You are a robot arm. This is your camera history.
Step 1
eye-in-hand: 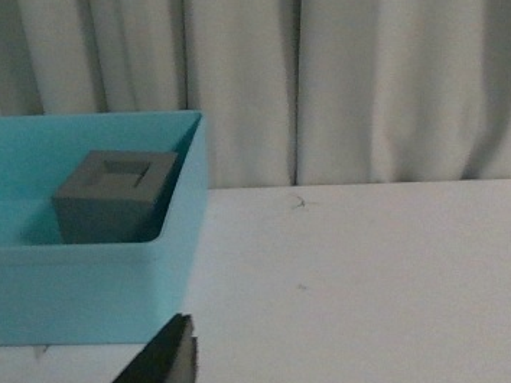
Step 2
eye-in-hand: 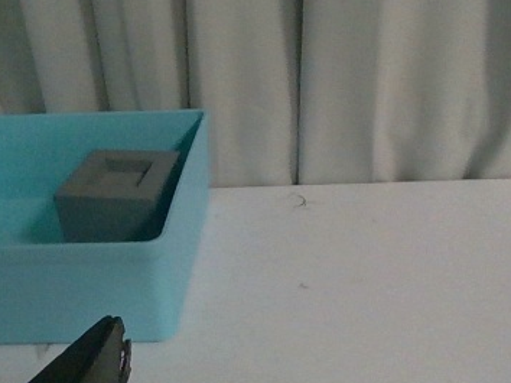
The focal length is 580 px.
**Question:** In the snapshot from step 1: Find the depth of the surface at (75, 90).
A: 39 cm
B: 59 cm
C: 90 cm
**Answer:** B

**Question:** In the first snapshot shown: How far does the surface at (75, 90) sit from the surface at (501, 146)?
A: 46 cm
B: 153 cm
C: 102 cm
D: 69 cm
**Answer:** A

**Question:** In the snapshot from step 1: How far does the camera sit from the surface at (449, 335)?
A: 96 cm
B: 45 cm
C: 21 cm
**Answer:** B

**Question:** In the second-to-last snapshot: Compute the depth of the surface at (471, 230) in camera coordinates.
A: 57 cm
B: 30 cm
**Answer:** A

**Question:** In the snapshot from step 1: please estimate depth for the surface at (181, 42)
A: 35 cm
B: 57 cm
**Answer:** B

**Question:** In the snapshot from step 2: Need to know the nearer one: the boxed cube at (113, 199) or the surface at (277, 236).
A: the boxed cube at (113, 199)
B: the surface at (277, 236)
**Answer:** A

